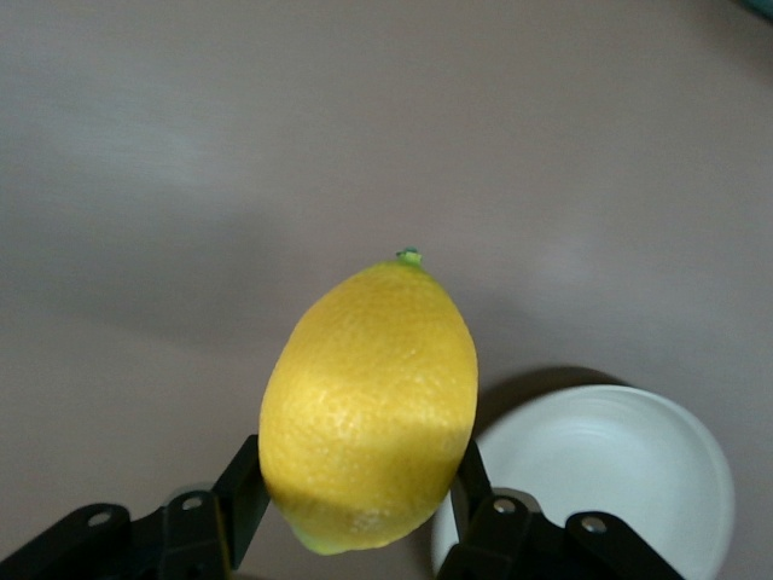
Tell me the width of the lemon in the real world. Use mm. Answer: approximately 69 millimetres
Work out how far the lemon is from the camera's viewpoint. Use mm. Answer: approximately 115 millimetres
